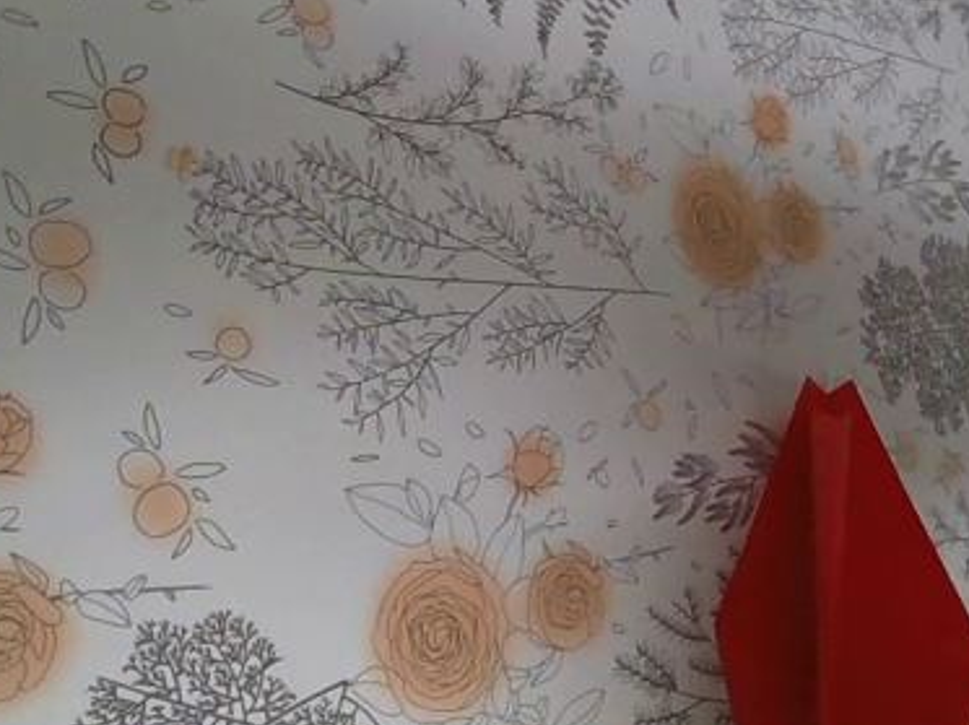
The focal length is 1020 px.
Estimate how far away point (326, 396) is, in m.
0.249
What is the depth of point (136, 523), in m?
0.218
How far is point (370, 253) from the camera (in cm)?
26.2
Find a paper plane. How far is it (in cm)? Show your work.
Pixel: (848, 614)
Edge pixels: (715, 619), (935, 549)
Span in the image = √((935 − 715)² + (619 − 549)²) = 231 px
True span ≈ 7.2 cm
Distance = focal length × true span ÷ span in the image = 1020 × 7.2 ÷ 231 = 31.8 cm
